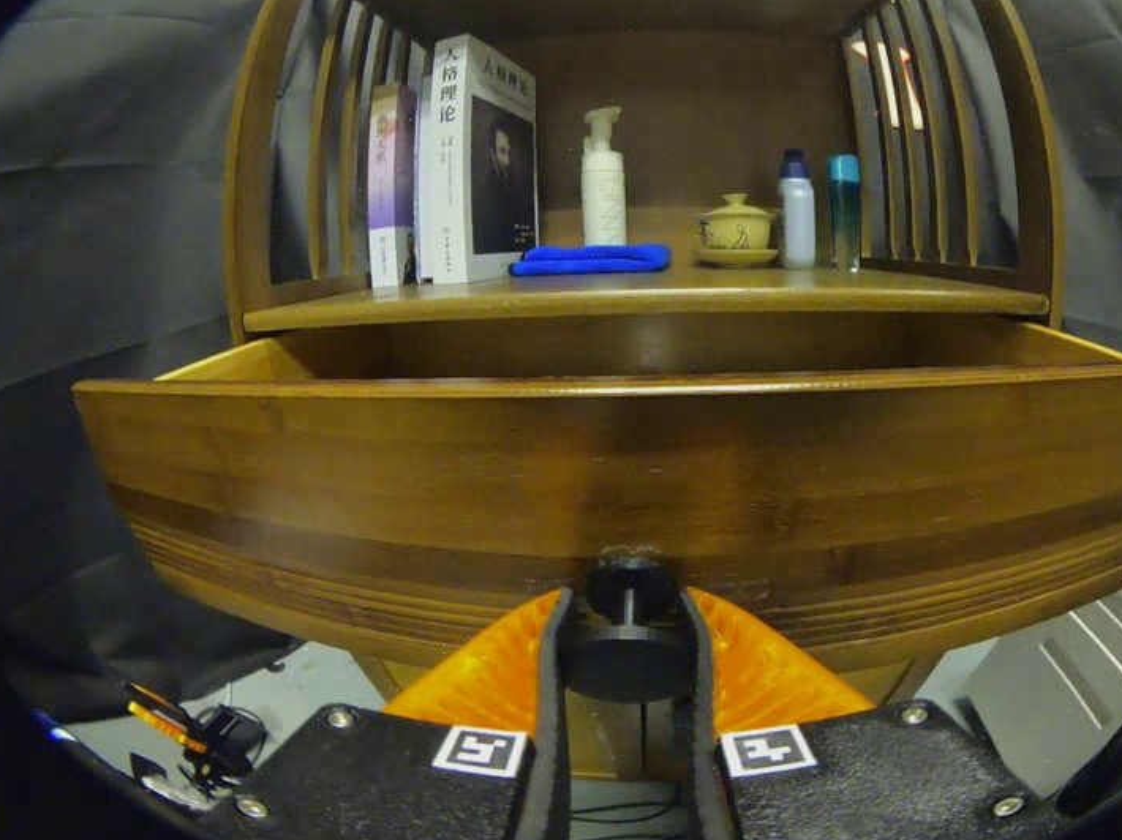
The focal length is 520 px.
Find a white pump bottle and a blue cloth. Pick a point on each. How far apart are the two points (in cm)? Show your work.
White pump bottle: pixel (601, 160), depth ≈ 47.4 cm
Blue cloth: pixel (601, 258), depth ≈ 45.6 cm
Difference in the image plane ≈ 12.7 cm
Depth difference = 47.4 - 45.6 = 1.8 cm
Total distance = sqrt(difference in the image plane^2 + depth difference^2) = sqrt(12.7^2 + 1.8^2) = 12.8 cm
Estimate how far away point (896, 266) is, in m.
0.47
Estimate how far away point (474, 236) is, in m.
0.41
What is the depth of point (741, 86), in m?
0.53
